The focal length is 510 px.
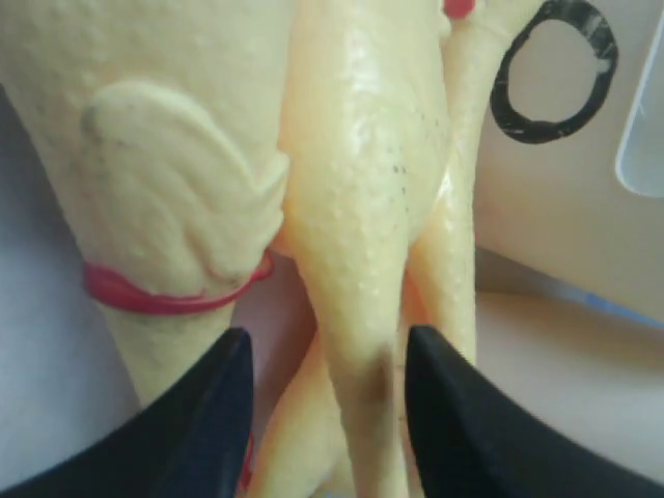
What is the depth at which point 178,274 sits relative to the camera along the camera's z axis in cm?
11.9

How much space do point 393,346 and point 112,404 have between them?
0.122 meters

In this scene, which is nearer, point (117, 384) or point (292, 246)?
point (292, 246)

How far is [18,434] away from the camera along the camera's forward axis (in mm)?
174

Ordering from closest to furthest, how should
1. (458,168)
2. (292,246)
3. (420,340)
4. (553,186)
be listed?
(420,340)
(292,246)
(458,168)
(553,186)

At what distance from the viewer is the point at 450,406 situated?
8.4 centimetres

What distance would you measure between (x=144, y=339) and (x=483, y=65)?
0.575 feet

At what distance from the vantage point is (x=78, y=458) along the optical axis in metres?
0.068

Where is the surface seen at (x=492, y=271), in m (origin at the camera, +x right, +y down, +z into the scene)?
(0.089, 0.024, 0.281)

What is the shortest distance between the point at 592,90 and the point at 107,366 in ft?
0.707

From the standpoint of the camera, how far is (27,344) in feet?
0.554

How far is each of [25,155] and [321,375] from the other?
121mm

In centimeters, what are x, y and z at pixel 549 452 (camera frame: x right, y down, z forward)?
(2.9, 3.0, 6.8)

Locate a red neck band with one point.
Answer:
(164, 298)

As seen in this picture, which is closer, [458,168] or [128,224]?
[128,224]

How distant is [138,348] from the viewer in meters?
0.142

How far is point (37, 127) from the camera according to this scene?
4.03 inches

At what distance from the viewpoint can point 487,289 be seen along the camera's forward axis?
287 mm
